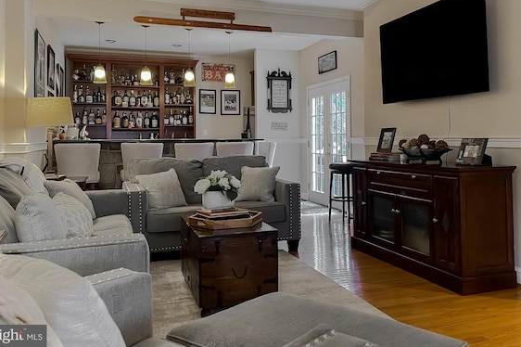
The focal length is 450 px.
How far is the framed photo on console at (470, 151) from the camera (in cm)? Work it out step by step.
Edge pixels: (456, 164), (488, 139)
Physical size ≈ 32.5 cm
Apparent size = sqrt((488 - 456)^2 + (164 - 139)^2) = 41 px
Distance from the camera = focal length * physical size / apparent size = 450 * 32.5 / 41 = 356.7 cm
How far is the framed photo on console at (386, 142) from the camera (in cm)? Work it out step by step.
Edge pixels: (389, 127), (383, 153)
Physical size ≈ 28.3 cm
Apparent size = sqrt((389 - 383)^2 + (153 - 127)^2) = 27 px
Distance from the camera = focal length * physical size / apparent size = 450 * 28.3 / 27 = 471.7 cm
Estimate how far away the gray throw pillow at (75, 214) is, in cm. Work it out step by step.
Edge pixels: (63, 192), (81, 236)
Physical size ≈ 29.6 cm
Apparent size = sqrt((81 - 63)^2 + (236 - 192)^2) = 48 px
Distance from the camera = focal length * physical size / apparent size = 450 * 29.6 / 48 = 277.5 cm
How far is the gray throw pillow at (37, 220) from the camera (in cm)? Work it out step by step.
Edge pixels: (14, 223), (64, 223)
Physical size ≈ 23.4 cm
Apparent size = 64 - 14 = 50 px
Distance from the camera = focal length * physical size / apparent size = 450 * 23.4 / 50 = 210.6 cm
